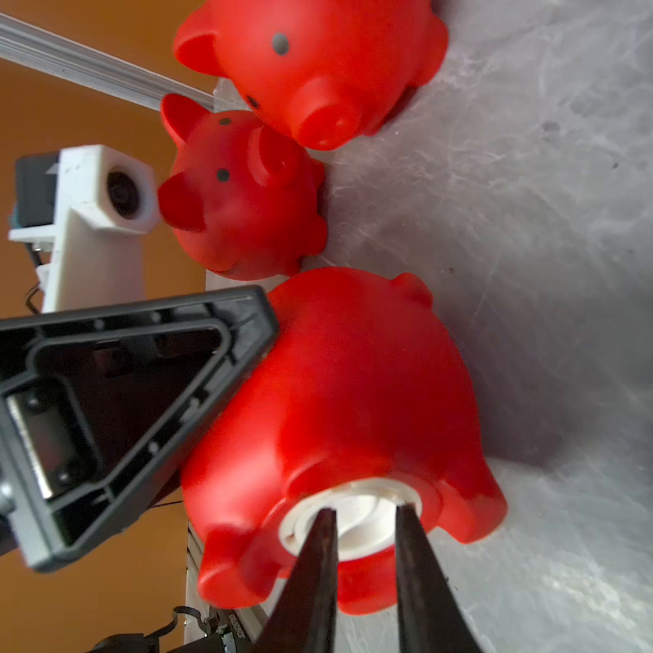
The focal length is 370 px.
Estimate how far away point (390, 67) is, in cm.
16.3
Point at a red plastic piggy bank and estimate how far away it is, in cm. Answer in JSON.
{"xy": [346, 429], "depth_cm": 9.2}
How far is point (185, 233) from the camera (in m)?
0.237
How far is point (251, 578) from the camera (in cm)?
10.4
